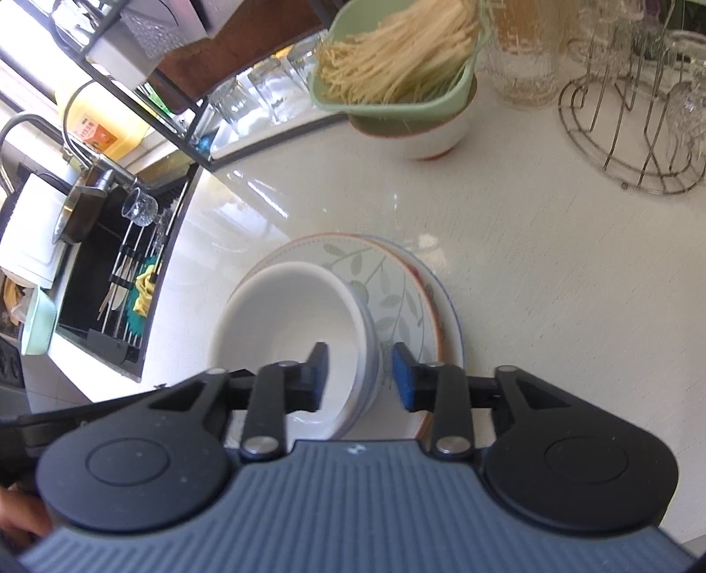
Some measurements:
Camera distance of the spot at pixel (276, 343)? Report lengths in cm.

Approximately 19.0 centimeters

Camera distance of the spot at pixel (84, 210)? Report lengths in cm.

Approximately 66.1 centimeters

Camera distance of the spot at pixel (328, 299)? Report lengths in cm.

Approximately 17.6 centimeters

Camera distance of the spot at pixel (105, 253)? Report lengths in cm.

Approximately 82.1 centimeters

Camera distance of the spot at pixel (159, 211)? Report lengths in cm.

Approximately 60.4 centimeters

